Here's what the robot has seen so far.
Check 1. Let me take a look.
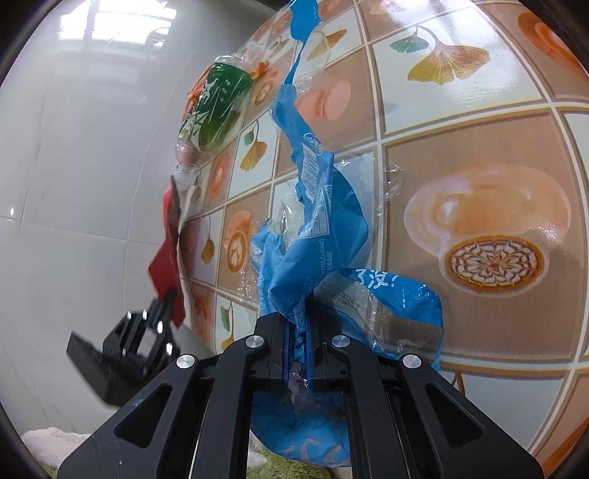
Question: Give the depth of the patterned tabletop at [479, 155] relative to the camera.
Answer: 0.068 m

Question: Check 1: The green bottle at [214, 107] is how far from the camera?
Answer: 0.278 m

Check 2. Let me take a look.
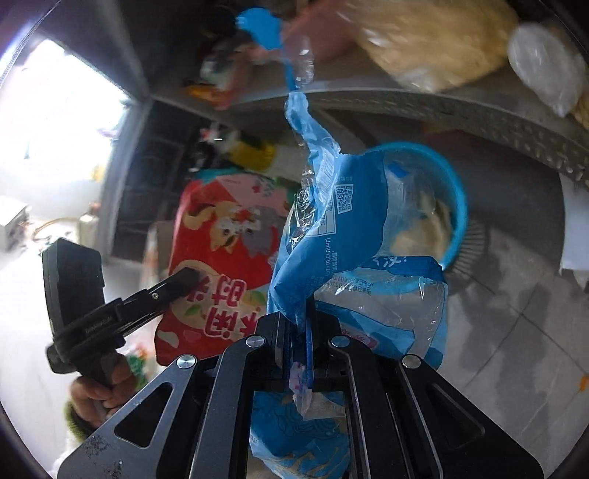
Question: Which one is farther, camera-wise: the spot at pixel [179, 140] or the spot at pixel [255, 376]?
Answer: The spot at pixel [179, 140]

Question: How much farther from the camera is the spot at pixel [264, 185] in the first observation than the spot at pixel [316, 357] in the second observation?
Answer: 0.116 m

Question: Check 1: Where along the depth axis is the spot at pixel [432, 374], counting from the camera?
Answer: 0.057 m

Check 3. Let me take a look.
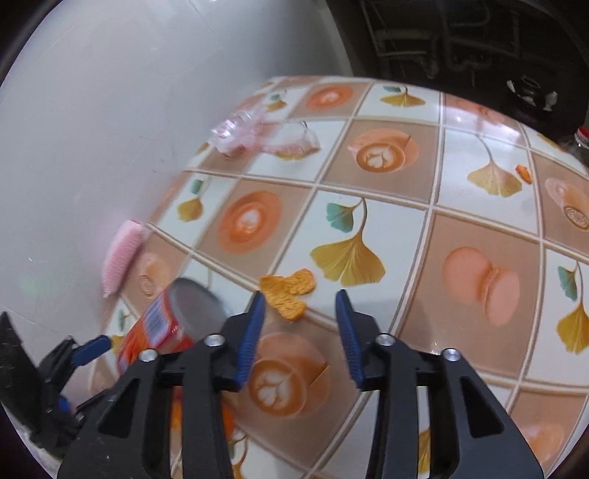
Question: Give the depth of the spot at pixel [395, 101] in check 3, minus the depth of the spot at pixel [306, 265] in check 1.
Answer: 0.122 m

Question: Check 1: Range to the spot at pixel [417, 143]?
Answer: 0.092 m

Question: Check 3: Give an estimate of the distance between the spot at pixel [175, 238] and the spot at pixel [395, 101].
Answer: 0.299 m

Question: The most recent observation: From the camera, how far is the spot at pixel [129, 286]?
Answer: 0.230 m

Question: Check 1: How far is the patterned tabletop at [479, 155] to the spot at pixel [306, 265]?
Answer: 0.087 m

